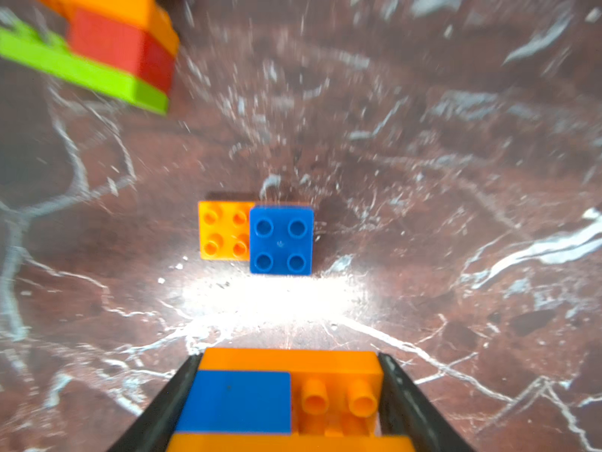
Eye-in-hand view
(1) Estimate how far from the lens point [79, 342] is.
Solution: 16.5 centimetres
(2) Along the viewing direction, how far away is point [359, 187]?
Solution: 15.3 centimetres
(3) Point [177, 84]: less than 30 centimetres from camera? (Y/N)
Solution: Y
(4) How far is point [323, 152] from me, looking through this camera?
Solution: 14.9 centimetres
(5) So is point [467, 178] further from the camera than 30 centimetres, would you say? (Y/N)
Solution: N
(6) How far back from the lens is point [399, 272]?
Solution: 16.4 centimetres
